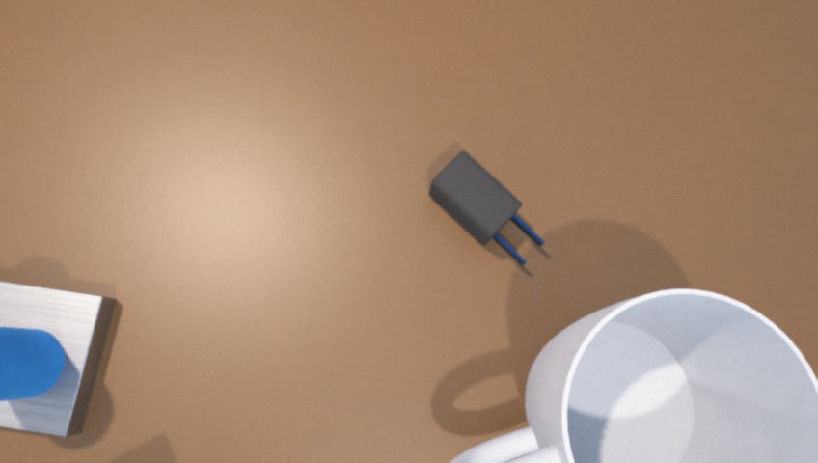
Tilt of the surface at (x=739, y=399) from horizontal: 86 deg
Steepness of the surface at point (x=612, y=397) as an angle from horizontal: 0 deg
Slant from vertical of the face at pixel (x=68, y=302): 90 deg
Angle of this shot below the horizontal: 77 deg
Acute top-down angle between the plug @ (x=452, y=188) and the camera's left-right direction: 44 deg
